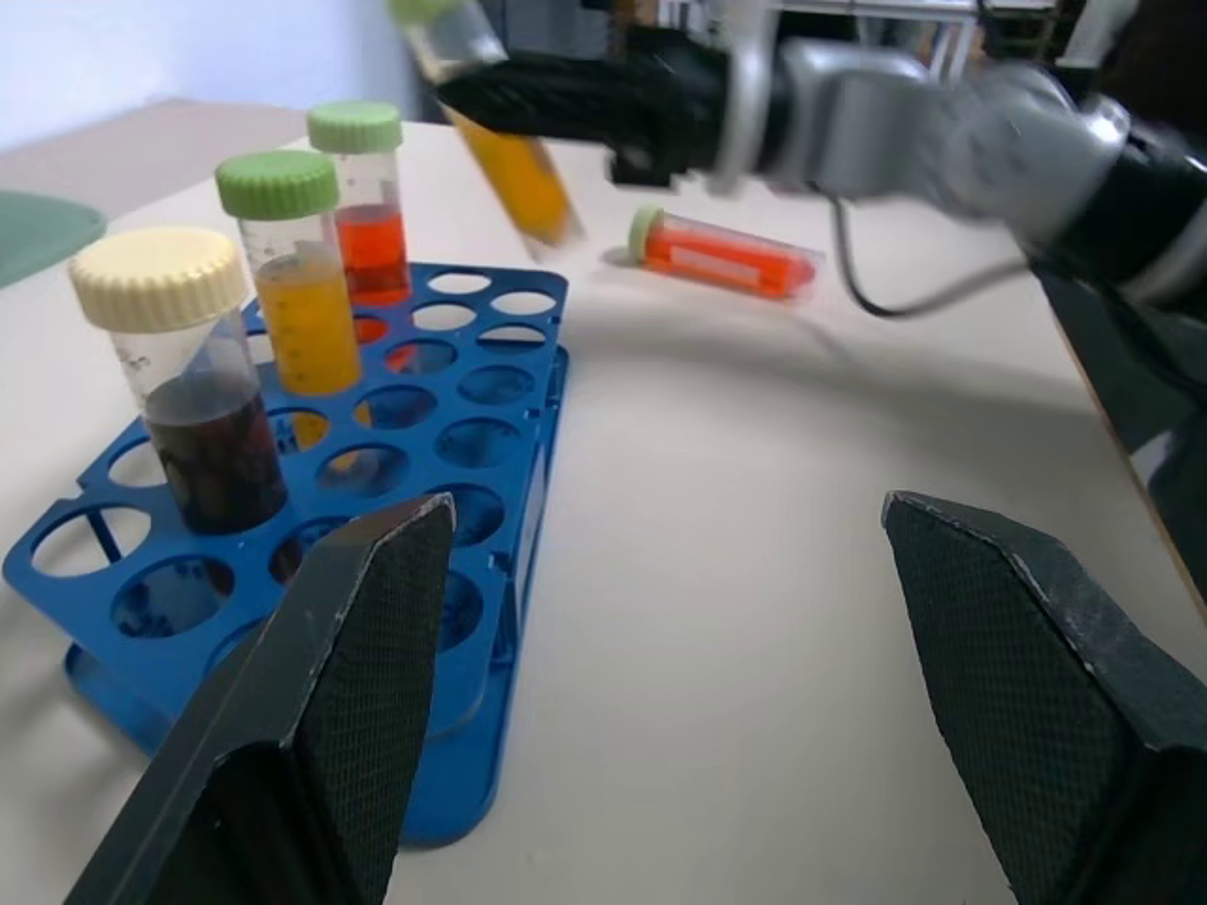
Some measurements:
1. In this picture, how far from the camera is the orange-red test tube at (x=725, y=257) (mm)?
428 mm
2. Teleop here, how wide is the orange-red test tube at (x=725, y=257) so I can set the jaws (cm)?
3.3 cm
